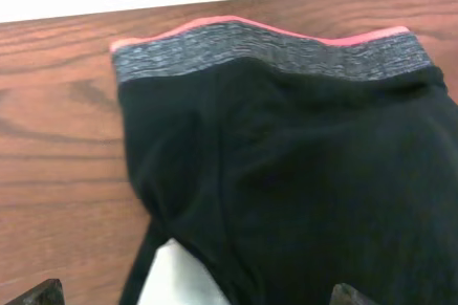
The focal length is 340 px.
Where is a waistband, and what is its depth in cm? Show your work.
Position in the image: (373, 56)
Opposite edges: (111, 49), (421, 47)
Span in the image = sqrt((421 - 111)^2 + (49 - 47)^2) = 310 px
Physical span ≈ 22.6 cm
Distance = focal length * physical span / span in the image = 340 * 22.6 / 310 = 24.8 cm
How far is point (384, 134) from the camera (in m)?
0.193
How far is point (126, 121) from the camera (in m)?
0.211
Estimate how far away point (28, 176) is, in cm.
22.7
